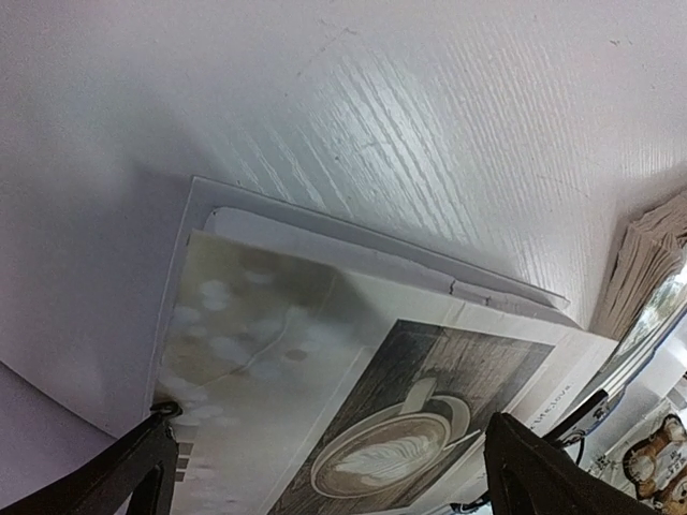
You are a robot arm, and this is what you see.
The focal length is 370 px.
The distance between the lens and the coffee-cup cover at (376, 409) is 0.122 m.
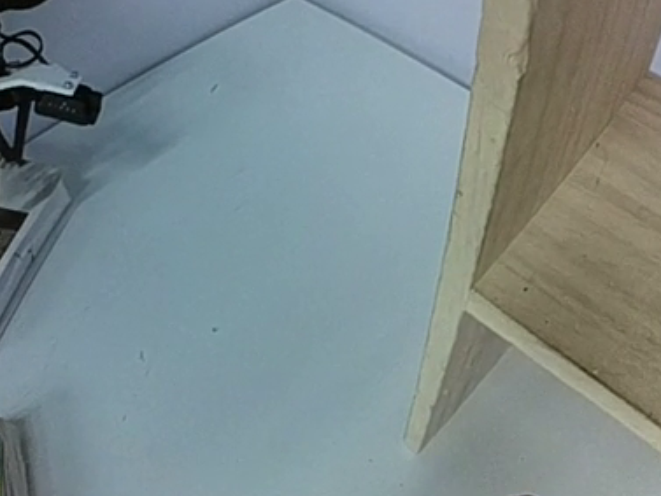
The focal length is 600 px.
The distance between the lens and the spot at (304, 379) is 0.439 m.
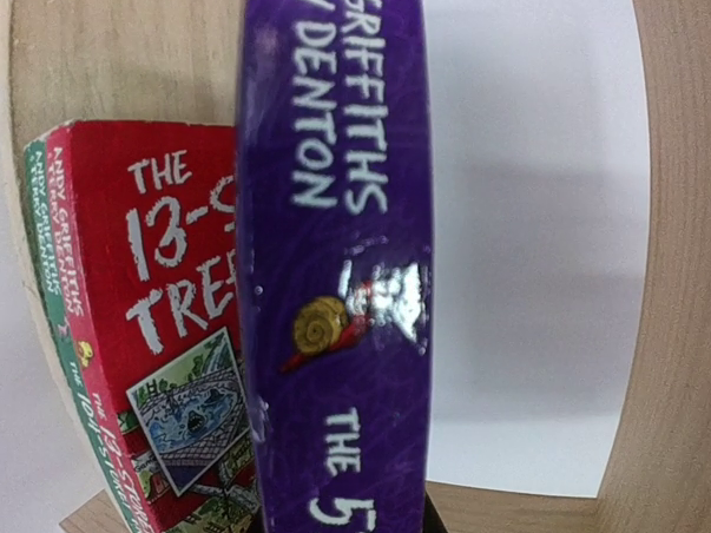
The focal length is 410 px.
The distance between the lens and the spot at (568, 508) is 0.243 m.
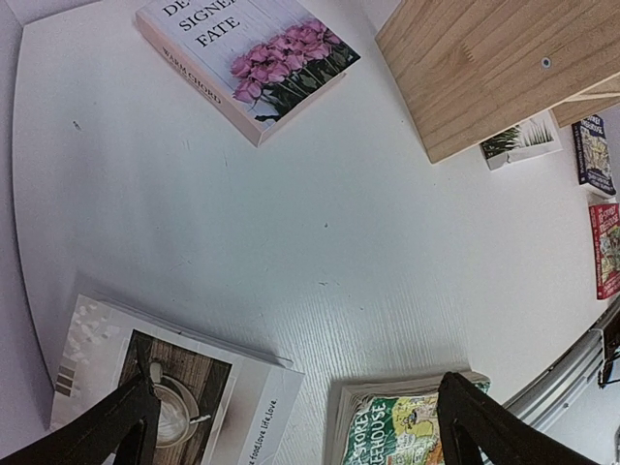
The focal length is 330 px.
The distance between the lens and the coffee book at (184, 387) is 0.259 m.
